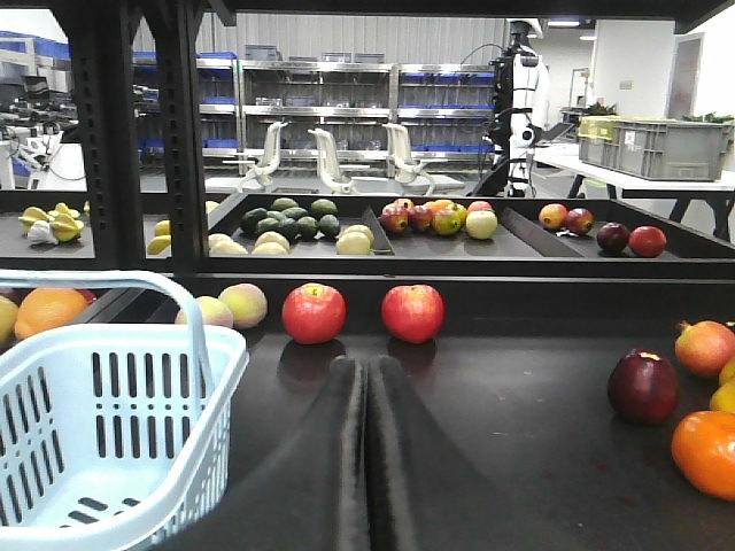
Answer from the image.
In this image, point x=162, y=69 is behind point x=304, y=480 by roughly 827 millimeters.
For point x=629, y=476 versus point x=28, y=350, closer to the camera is point x=28, y=350.
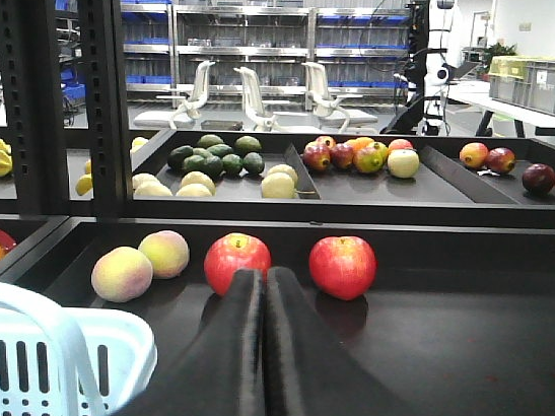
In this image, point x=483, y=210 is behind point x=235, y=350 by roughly 852 millimeters.
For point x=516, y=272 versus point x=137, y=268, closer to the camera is point x=137, y=268.
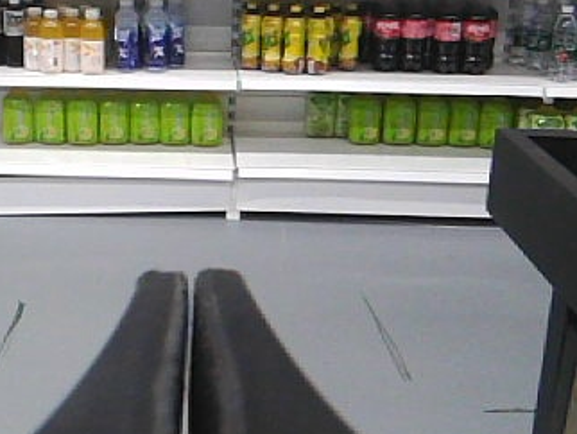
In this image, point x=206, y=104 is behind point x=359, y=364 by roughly 724 millimeters.
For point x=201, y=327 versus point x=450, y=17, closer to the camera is point x=201, y=327.
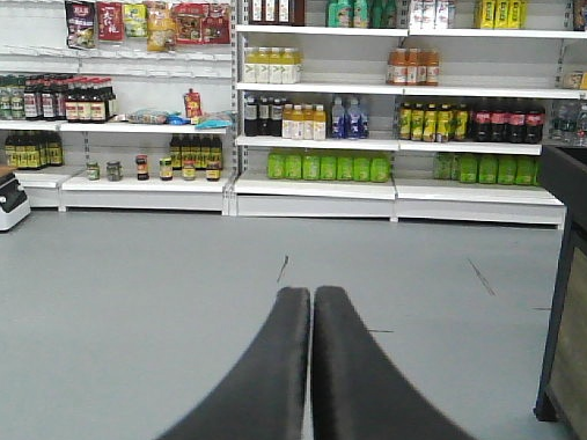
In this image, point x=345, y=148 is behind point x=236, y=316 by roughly 1090 millimeters.
